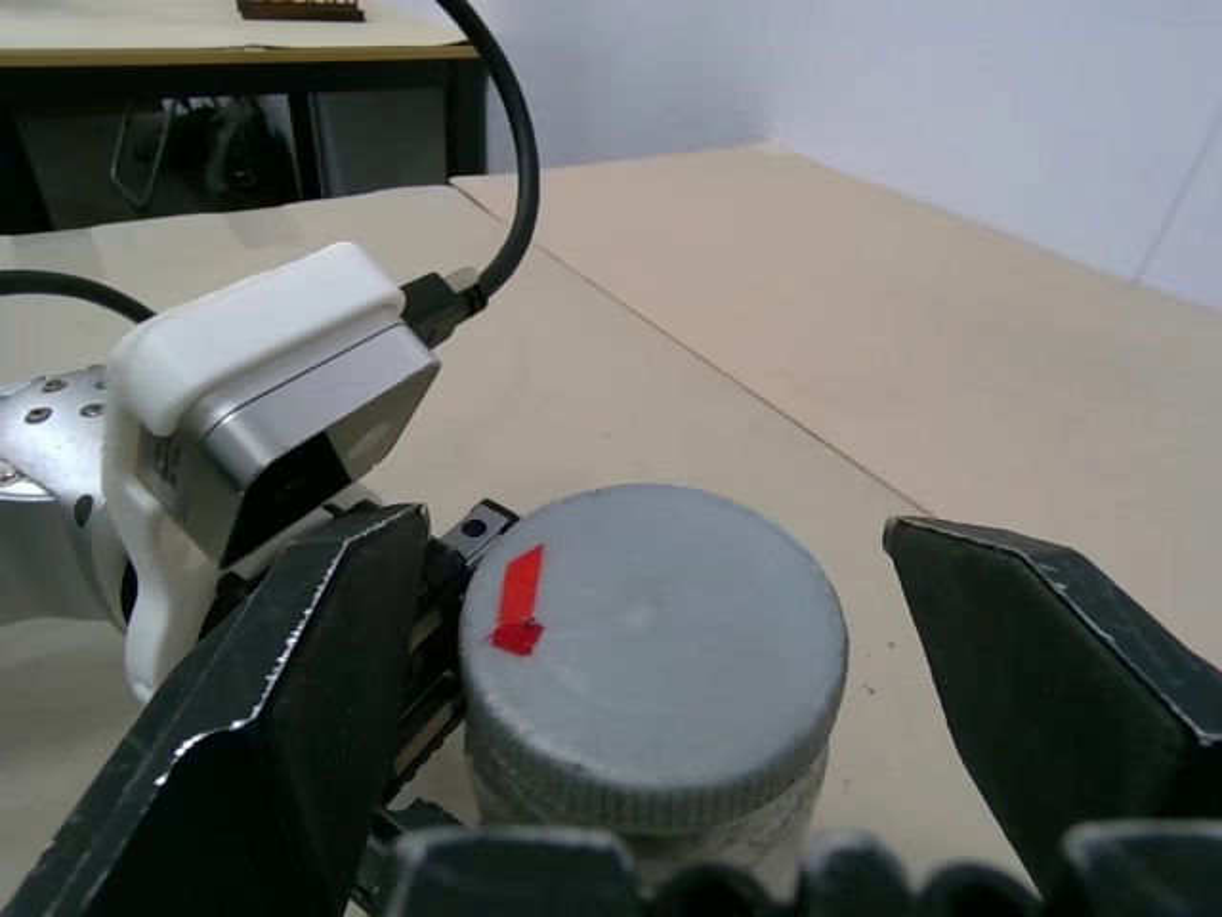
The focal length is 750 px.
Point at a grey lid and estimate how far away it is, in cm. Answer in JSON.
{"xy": [663, 696], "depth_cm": 8.4}
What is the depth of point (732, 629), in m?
0.09
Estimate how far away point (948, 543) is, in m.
0.09
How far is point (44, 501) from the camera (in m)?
0.16
